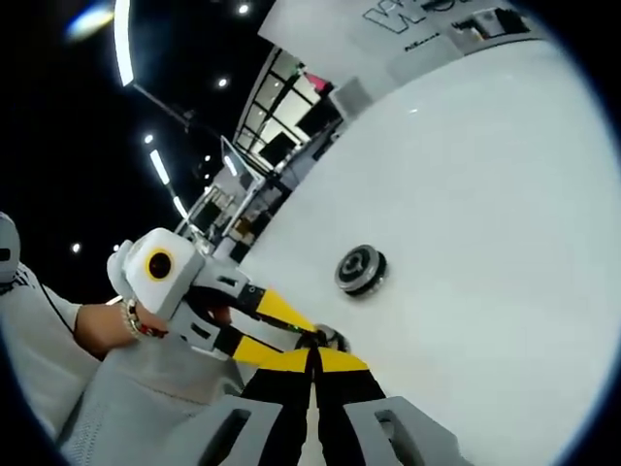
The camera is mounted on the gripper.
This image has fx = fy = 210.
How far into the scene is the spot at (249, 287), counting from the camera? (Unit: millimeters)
159 millimeters

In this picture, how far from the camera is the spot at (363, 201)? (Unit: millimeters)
261 millimeters

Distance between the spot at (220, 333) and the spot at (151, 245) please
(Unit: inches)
3.6 inches

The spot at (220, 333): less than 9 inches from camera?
Yes

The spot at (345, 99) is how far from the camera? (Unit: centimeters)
134.1 centimeters

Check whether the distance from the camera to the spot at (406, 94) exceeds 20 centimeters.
Yes

